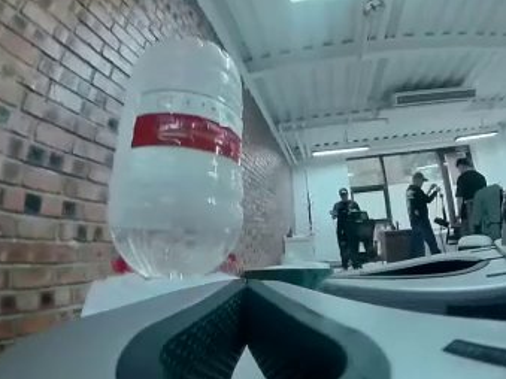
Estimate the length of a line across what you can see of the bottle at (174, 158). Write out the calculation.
Physical size: about 19.8 cm
Opposite edges: (115, 158), (239, 158)
Size in pixels = 239 - 115 = 124 px
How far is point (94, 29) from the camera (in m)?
0.61
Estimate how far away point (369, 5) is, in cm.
145.4
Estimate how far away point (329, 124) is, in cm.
364.3
